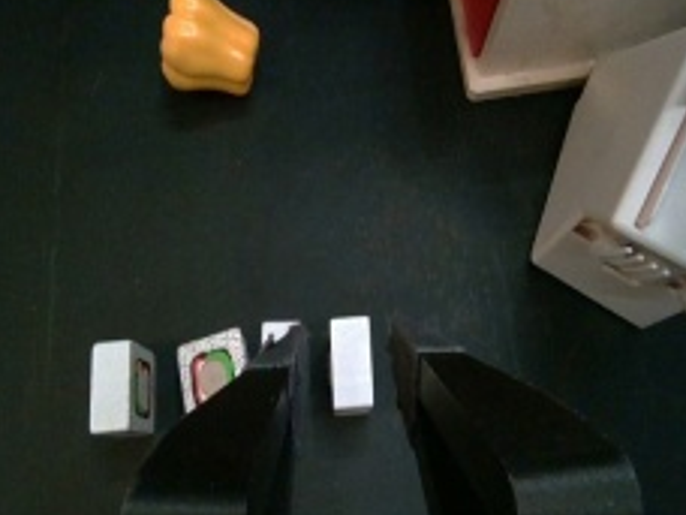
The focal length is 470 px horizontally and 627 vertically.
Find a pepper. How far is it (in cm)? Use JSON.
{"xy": [209, 40], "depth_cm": 29.7}
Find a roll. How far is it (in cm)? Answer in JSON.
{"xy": [209, 365], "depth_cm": 26.7}
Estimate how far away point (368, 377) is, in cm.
25.0
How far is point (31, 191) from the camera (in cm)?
31.4
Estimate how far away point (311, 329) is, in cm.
29.2
